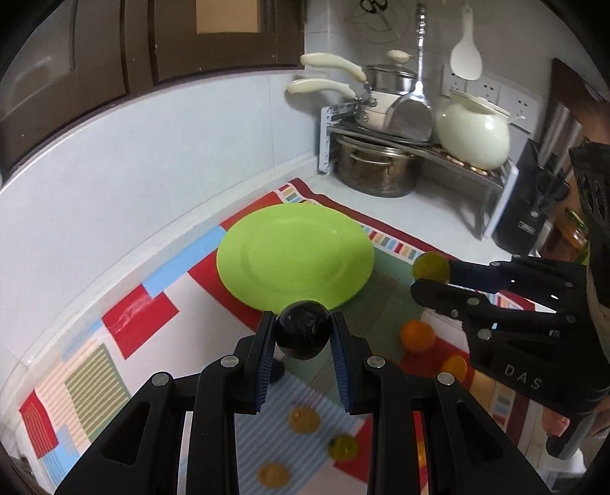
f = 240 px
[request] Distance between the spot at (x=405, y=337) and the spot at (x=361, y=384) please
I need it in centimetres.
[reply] 18.0 centimetres
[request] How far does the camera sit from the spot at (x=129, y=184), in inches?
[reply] 9.0 inches
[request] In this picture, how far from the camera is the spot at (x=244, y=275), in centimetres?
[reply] 30.2 centimetres
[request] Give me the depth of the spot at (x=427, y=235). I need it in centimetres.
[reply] 38.1 centimetres
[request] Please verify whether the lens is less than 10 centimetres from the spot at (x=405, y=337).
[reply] no
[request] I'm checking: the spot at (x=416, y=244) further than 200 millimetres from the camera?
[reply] yes
